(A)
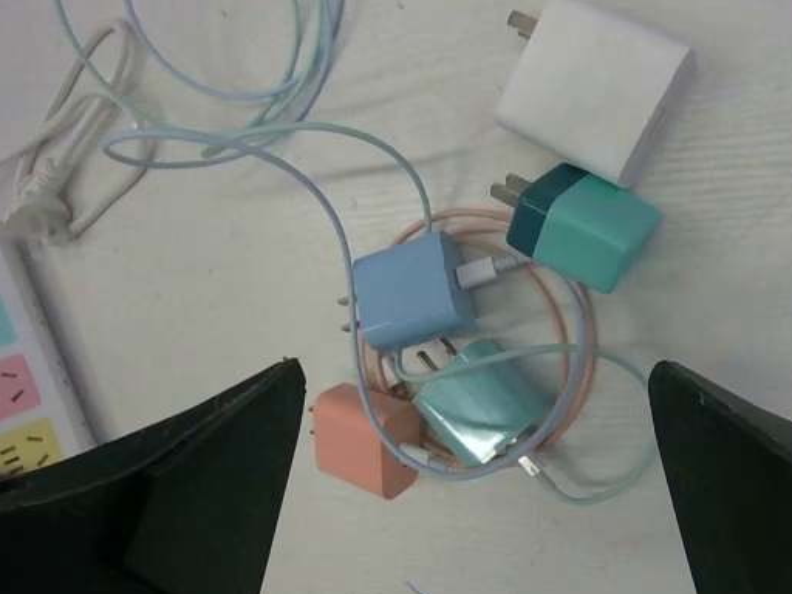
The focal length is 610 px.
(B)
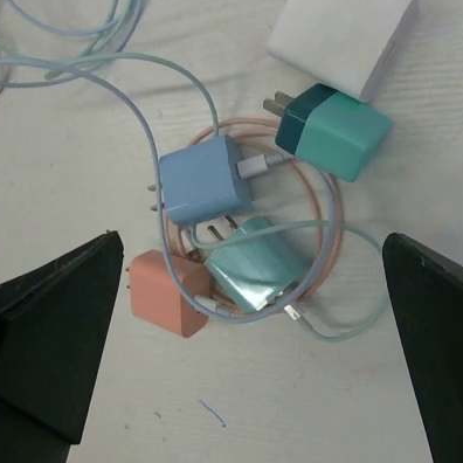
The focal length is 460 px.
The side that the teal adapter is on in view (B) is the right.
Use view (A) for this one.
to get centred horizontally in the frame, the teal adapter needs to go left.
